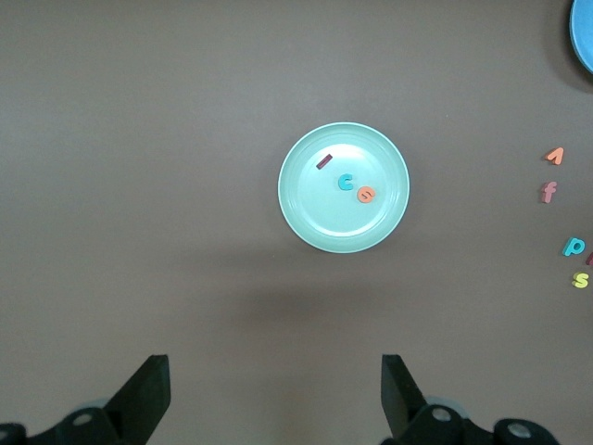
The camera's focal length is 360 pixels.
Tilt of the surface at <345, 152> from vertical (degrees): 87
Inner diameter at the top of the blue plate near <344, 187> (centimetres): 18.4
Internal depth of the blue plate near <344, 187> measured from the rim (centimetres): 1.9
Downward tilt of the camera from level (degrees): 82
